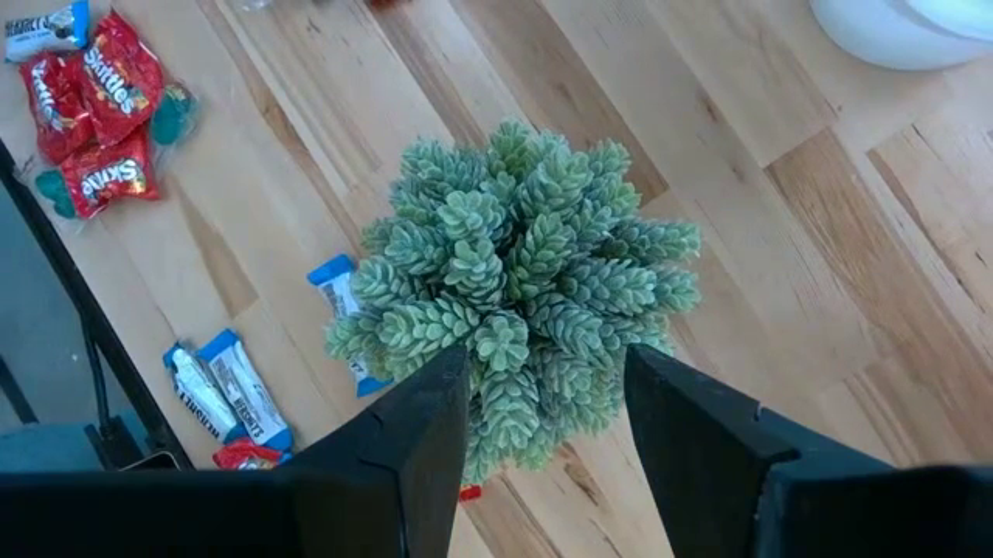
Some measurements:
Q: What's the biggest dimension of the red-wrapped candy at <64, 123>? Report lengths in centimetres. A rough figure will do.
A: 7 centimetres
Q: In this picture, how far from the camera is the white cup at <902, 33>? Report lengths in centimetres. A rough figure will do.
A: 20 centimetres
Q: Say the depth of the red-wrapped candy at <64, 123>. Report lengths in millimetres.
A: 370 millimetres
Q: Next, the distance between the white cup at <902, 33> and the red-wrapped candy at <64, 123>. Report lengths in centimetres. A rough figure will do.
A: 52 centimetres
